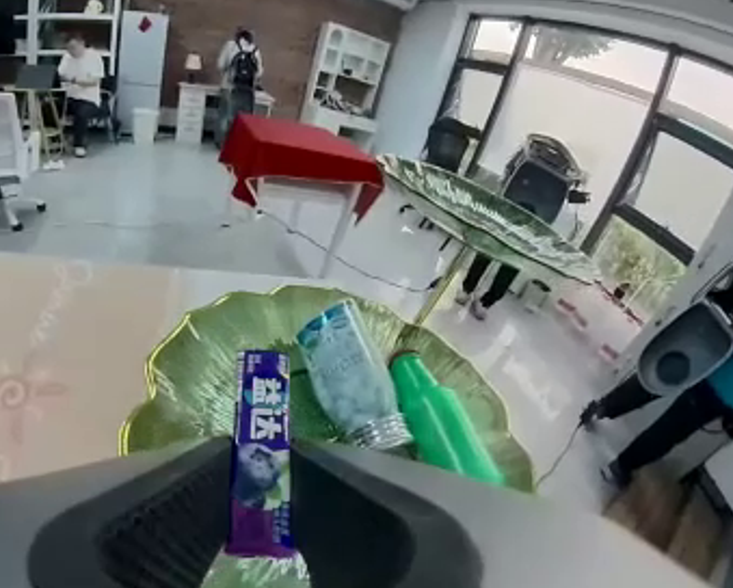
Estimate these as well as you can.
The green two-tier stand at (176, 368) has a depth from the camera of 13 centimetres.
In camera coordinates, the green tube at (450, 418) has a depth of 16 centimetres.
From the lens, the surface at (219, 202) is about 238 centimetres away.
Given the surface at (167, 96) and the surface at (567, 355), the farther one from the lens is the surface at (167, 96).
The picture puts the surface at (57, 191) at a depth of 167 centimetres.
The distance separating the surface at (567, 355) and the green two-tier stand at (176, 368) is roughly 280 centimetres.
The straight-line distance between the surface at (167, 96) and the green tube at (450, 418) is 484 centimetres.
Measured from the camera, the farther of the surface at (526, 37) and the surface at (89, 61) is the surface at (526, 37).
